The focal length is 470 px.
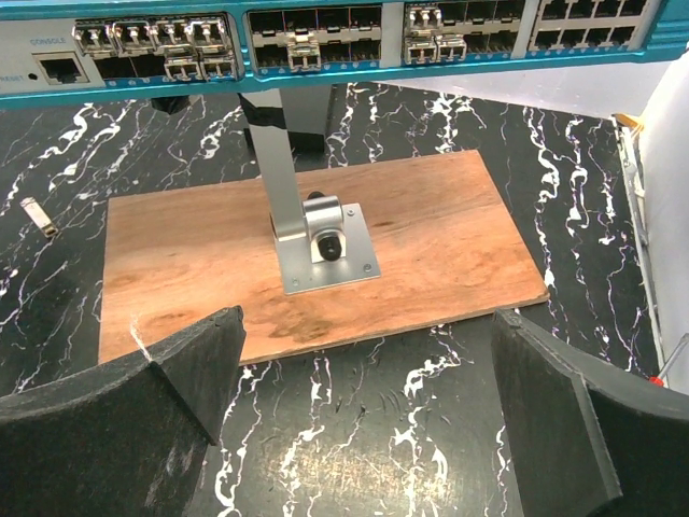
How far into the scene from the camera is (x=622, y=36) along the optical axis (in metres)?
0.229

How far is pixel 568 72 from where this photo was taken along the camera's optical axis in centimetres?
62.8

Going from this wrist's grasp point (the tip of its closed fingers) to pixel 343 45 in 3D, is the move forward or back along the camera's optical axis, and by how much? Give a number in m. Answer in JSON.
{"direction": "forward", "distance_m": 0.068}

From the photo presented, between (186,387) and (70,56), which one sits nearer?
(186,387)

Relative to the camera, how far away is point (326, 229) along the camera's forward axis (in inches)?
17.69

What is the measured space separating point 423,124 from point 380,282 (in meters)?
0.268

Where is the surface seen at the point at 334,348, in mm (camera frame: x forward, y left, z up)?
(455, 9, -87)

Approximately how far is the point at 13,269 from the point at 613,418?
0.576 meters

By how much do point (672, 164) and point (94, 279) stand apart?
0.676m

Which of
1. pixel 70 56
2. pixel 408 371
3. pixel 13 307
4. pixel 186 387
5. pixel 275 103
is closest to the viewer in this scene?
pixel 186 387

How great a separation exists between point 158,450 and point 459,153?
551 mm

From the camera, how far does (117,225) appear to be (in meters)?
0.520

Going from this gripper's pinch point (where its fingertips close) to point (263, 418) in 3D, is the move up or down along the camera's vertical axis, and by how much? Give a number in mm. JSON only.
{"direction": "down", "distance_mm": 122}

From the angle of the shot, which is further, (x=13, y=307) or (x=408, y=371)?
(x=13, y=307)

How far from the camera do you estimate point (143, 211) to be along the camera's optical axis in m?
0.531

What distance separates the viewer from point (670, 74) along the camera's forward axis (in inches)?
22.88

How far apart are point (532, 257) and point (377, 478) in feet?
0.956

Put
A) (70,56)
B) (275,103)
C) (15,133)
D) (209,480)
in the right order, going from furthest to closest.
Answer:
(15,133) > (209,480) > (275,103) > (70,56)

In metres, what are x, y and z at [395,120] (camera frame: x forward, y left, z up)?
(0.638, -0.071, 0.190)

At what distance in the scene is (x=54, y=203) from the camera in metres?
0.552

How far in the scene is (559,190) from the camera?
571mm

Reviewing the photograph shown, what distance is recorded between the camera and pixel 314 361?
448 millimetres

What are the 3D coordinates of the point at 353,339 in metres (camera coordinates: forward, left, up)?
(0.452, -0.010, -0.078)

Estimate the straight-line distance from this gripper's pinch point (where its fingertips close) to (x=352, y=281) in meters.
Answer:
0.331

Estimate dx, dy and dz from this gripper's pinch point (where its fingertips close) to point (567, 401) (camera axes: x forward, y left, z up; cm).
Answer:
(-6.7, -3.5, -0.7)

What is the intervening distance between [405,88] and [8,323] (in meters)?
0.551

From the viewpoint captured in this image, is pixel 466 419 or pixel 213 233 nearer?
pixel 466 419
